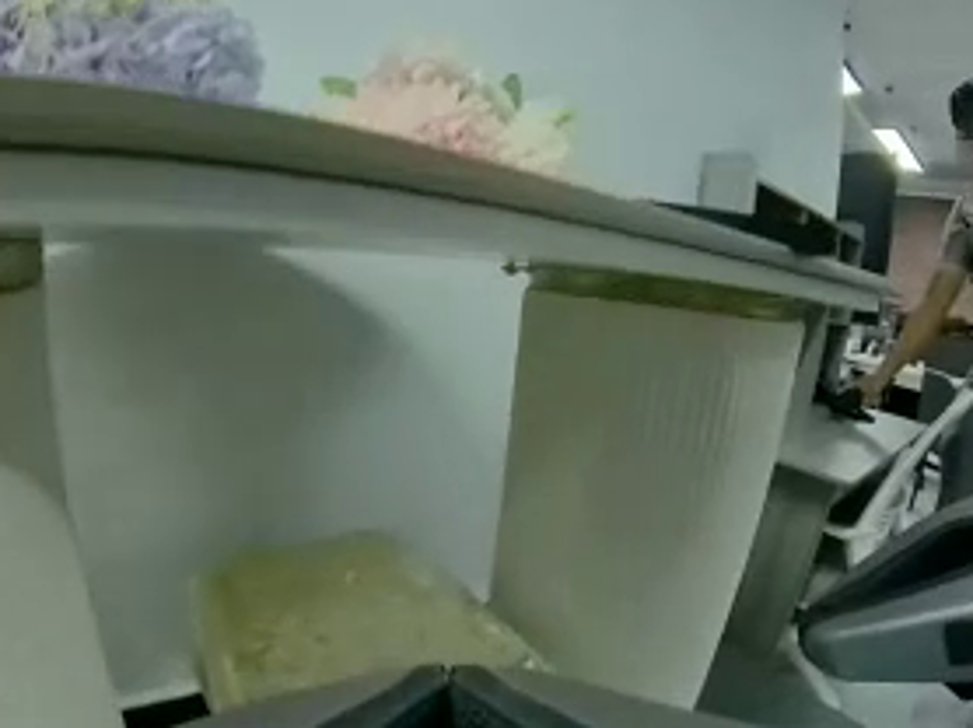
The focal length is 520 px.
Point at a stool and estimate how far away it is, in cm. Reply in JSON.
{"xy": [351, 614], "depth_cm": 45.0}
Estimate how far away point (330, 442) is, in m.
0.735
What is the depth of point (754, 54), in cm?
104.9
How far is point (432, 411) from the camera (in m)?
0.812
